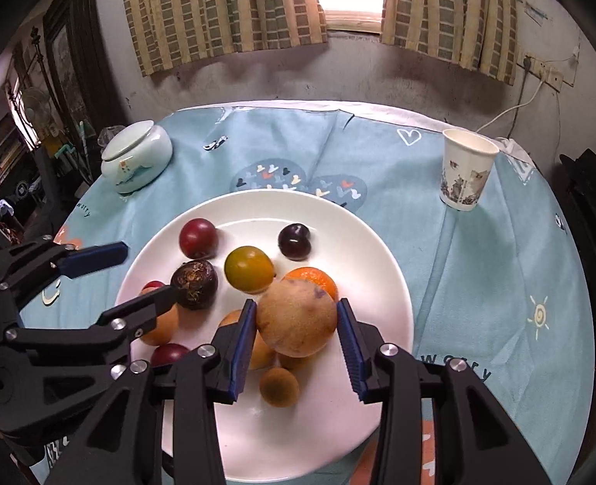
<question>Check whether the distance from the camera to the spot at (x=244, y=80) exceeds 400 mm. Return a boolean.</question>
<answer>true</answer>
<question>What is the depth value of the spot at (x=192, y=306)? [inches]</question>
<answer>7.1 in</answer>
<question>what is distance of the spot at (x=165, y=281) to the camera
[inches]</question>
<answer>8.3 in</answer>
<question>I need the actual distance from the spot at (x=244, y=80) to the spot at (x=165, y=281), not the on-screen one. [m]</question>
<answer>0.955 m</answer>
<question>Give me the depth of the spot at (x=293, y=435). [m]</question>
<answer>0.126 m</answer>
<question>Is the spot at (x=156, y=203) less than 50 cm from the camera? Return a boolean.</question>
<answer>true</answer>
